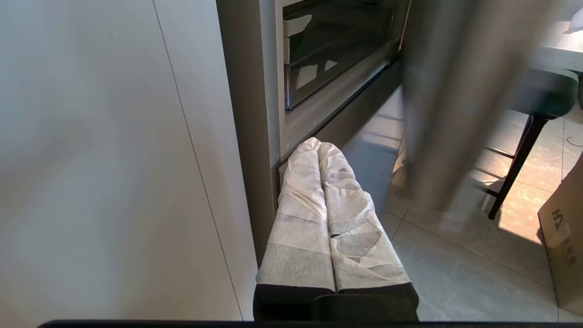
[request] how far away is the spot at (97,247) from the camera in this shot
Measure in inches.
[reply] 11.5 in, roughly.
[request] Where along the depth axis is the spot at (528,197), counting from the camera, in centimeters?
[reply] I'd say 139.1 cm.
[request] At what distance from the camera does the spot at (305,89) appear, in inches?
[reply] 19.5 in from the camera.
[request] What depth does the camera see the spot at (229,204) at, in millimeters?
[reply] The spot at (229,204) sits about 392 mm away.
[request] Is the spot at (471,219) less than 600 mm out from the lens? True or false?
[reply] false
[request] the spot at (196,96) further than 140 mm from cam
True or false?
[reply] true
